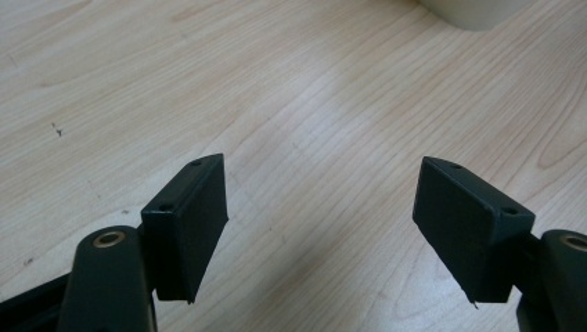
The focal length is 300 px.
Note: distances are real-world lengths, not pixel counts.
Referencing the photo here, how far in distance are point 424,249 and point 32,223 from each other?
0.196m

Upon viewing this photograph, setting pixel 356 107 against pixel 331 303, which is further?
pixel 356 107

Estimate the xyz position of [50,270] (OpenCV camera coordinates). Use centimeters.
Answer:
(-11.5, 5.0, 14.2)

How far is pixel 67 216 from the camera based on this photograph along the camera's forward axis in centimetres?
15.1

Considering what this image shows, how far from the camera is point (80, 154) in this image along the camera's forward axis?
16.5 centimetres

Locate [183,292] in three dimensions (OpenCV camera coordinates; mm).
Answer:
(-27, 31, 73)

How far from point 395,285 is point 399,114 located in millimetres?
96

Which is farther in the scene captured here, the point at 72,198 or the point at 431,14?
the point at 431,14

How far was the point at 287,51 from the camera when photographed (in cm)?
19.5

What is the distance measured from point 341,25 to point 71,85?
17.7cm

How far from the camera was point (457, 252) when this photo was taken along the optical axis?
8.0 cm

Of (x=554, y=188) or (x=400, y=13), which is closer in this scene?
(x=554, y=188)

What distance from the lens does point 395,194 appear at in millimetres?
159

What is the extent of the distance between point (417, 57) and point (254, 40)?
0.108 m

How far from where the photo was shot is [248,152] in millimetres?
167

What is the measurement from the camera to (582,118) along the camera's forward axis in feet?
0.586

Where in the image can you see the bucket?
(476, 10)

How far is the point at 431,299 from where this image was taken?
13.9 cm
